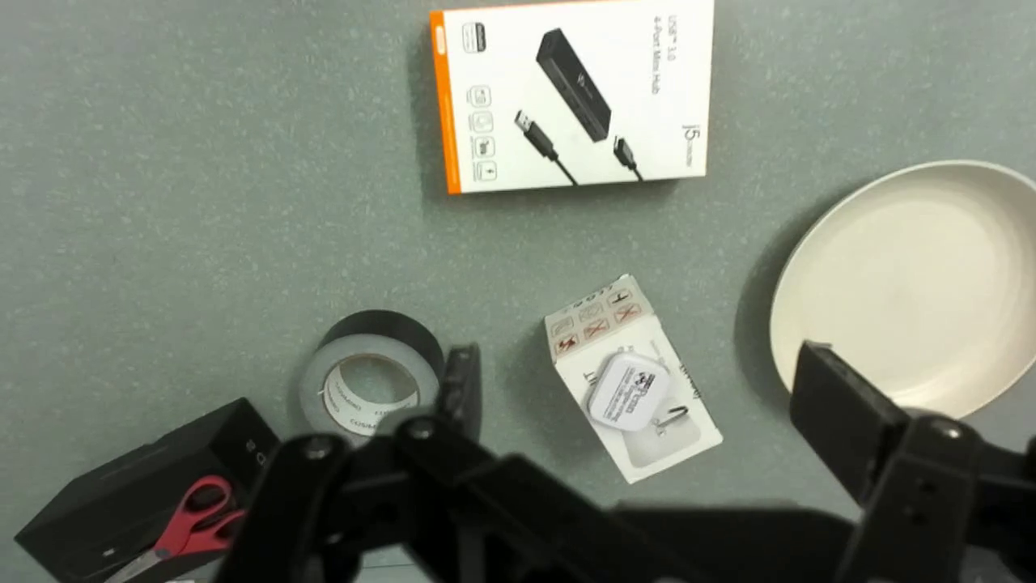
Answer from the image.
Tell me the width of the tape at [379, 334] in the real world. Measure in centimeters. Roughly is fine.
13 centimeters, roughly.
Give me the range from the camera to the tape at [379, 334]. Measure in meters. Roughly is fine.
Roughly 0.48 meters from the viewpoint.
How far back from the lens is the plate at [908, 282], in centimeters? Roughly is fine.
The plate at [908, 282] sits about 53 centimeters away.
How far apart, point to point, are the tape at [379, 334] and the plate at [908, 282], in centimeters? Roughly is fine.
Roughly 46 centimeters.
